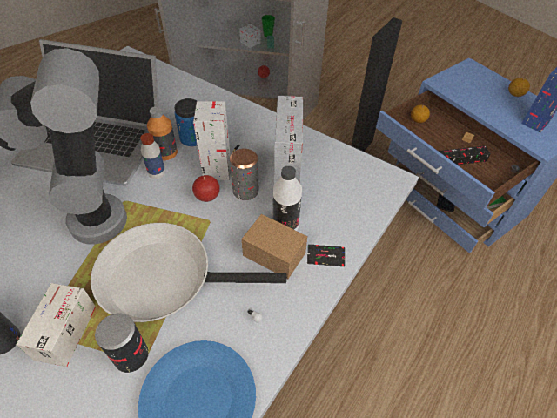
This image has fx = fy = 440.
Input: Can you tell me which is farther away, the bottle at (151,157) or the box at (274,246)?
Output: The bottle.
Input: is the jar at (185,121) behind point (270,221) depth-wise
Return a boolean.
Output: True
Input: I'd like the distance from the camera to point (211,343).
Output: 84.5 centimeters.
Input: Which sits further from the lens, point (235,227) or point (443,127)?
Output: Point (443,127).
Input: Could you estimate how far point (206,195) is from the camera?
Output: 105.1 centimeters.
